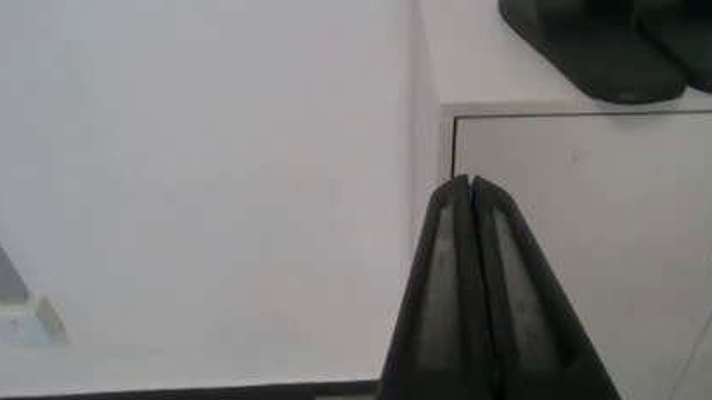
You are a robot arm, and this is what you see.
How far does the spot at pixel 598,111 lie from the point of view of this shot in millimeters?
Answer:
319 millimetres, roughly.
Work out how far the spot at pixel 629,248 is from the camera's viewpoint. In millimeters, please.
Answer:
389 millimetres, roughly.
Work out how far the spot at pixel 638,184 is from the spot at pixel 673,352. In millimeters, please.
Answer:
Estimated: 215 millimetres.
Quick one: the spot at pixel 155,135 or the spot at pixel 198,284, which is farther out from the camera?
Answer:
The spot at pixel 198,284, I'd say.
Need to know how much deeper the spot at pixel 673,352 is than the spot at pixel 667,70. In millimeters, please.
Answer:
It's 153 millimetres deeper.
Let me know the depth of the spot at pixel 638,184. In millimeters, please.
Answer:
I'd estimate 353 millimetres.
